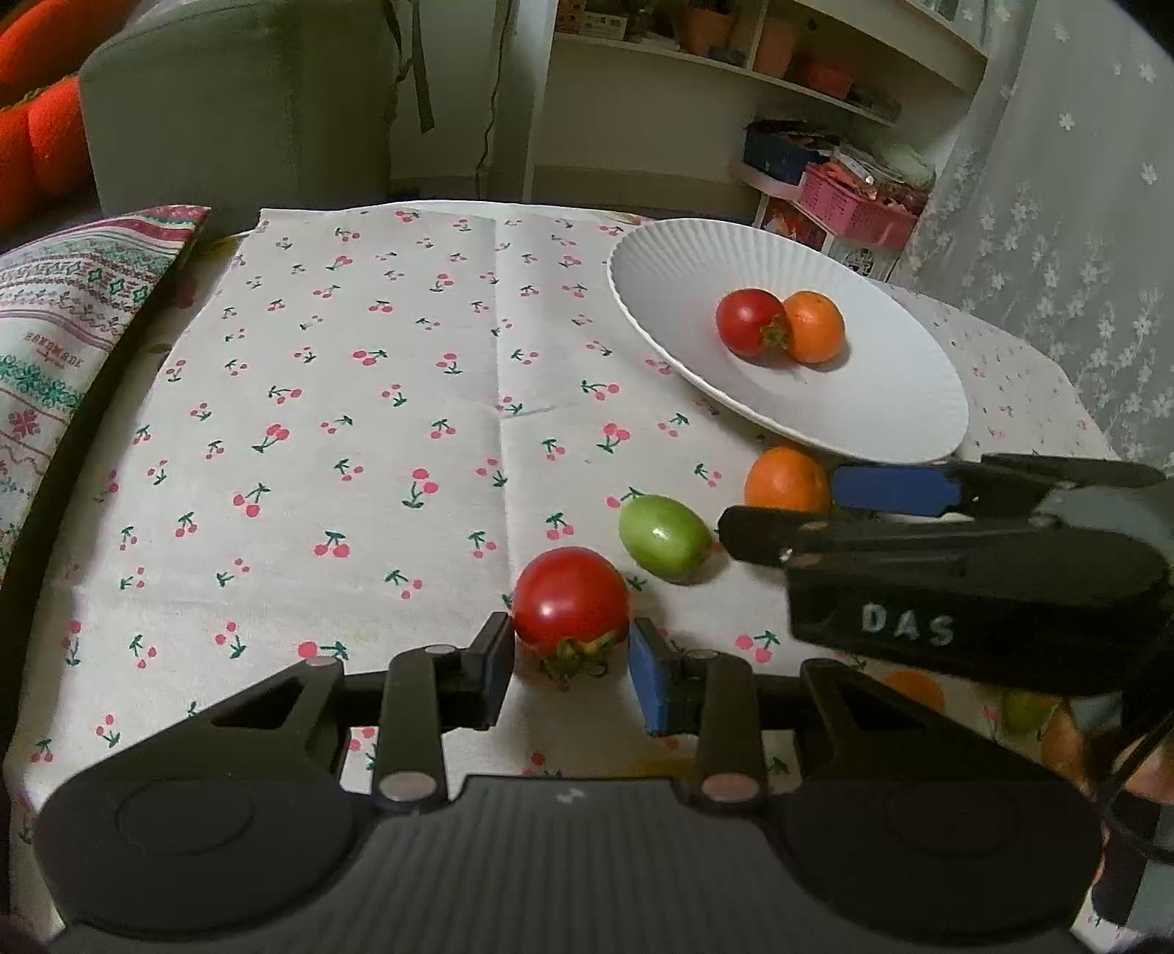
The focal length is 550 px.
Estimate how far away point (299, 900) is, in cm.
3.8
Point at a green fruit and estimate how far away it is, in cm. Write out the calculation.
Pixel: (662, 534)
Edges: (628, 501), (695, 568)
Apparent size = √((695 - 628)² + (568 - 501)²) = 95 px
True size ≈ 3.4 cm
Depth = focal length · true size / apparent size = 550 · 3.4 / 95 = 19.7 cm
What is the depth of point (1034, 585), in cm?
6.8
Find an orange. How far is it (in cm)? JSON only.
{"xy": [813, 316], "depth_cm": 26.5}
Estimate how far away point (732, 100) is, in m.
1.046
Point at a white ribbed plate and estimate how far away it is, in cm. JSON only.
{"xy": [890, 402], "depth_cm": 25.9}
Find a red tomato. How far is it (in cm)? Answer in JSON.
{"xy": [752, 323], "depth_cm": 25.7}
